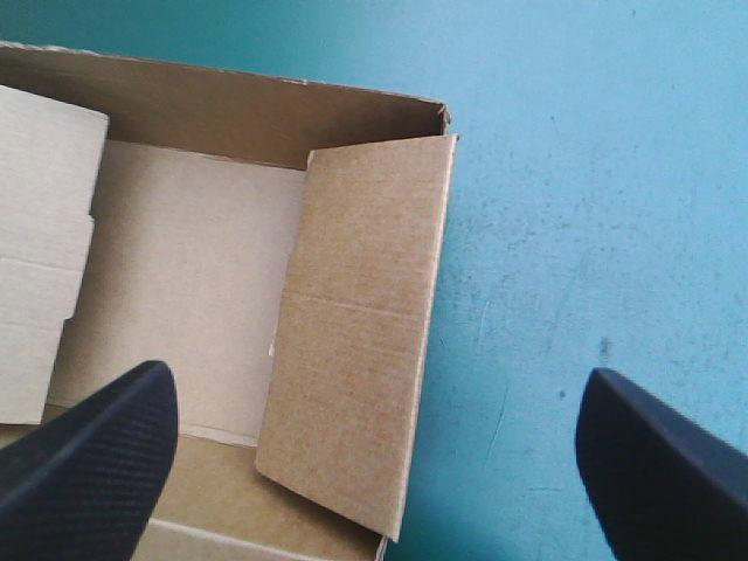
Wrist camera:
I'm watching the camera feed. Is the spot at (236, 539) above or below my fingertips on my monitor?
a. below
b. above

a.

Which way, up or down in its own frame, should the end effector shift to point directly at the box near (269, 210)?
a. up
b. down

b.

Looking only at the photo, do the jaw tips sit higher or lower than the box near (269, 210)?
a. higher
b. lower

b.

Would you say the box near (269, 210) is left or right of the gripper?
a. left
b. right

a.

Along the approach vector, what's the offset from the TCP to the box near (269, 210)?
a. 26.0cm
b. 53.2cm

a.

